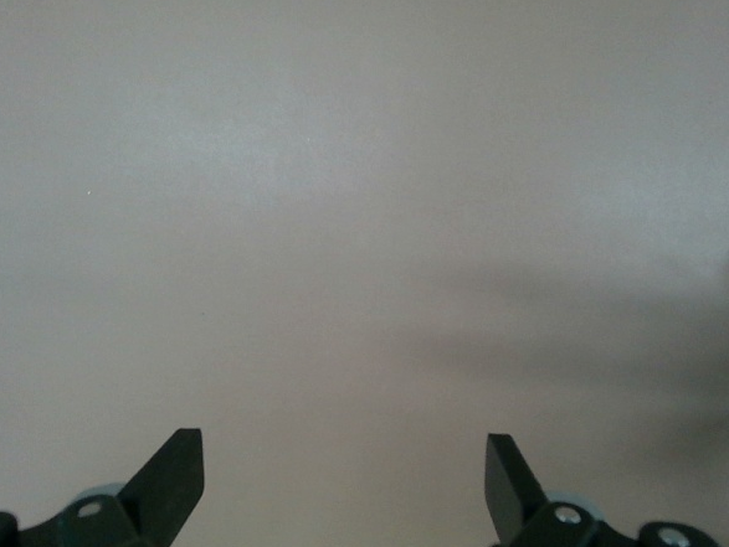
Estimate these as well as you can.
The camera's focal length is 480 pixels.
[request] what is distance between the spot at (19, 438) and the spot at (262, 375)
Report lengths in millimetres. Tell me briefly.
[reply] That's roughly 361 millimetres.
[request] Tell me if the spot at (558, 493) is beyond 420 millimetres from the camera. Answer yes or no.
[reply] yes
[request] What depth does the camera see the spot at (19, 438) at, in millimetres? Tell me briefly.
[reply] Approximately 668 millimetres.
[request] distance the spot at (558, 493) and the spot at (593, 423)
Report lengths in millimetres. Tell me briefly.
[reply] Roughly 105 millimetres in a straight line.
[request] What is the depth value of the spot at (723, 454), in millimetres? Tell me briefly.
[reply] I'd say 584 millimetres.
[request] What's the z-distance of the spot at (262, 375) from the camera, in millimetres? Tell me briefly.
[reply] Roughly 627 millimetres from the viewpoint.
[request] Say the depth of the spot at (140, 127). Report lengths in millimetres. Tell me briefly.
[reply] 600 millimetres or so.
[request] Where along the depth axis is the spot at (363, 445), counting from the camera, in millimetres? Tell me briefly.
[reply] Close to 627 millimetres.
